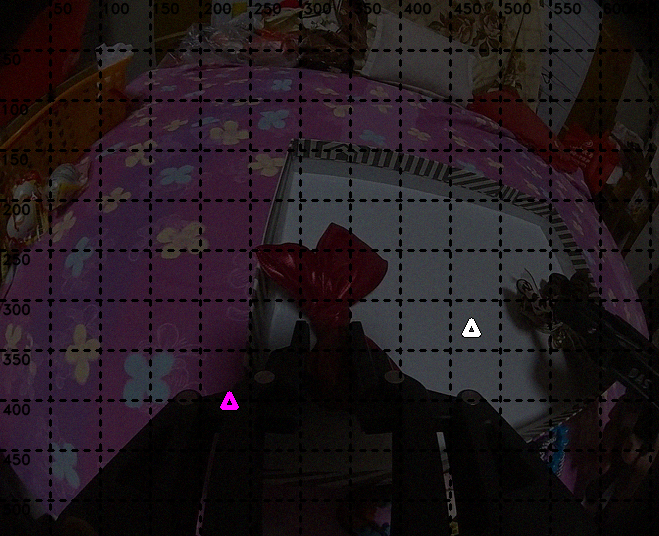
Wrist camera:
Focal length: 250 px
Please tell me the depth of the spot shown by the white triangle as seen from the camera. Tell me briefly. 15.4 centimeters or so.
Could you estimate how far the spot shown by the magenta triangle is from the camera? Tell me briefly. Roughly 6.4 centimeters.
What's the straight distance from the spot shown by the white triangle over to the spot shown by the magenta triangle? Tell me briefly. Close to 15.8 centimeters.
